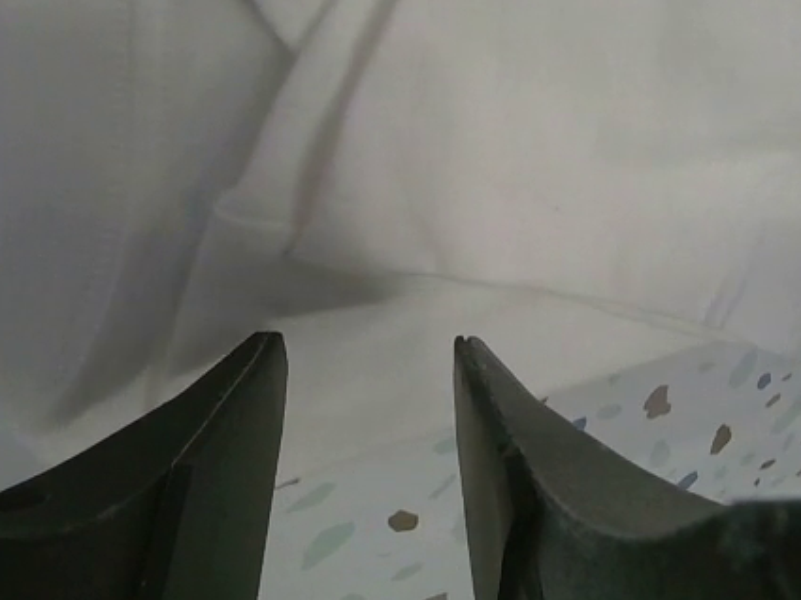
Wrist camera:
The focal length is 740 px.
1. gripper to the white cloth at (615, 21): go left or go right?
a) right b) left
a
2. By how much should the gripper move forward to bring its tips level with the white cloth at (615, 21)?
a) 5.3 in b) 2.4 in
b
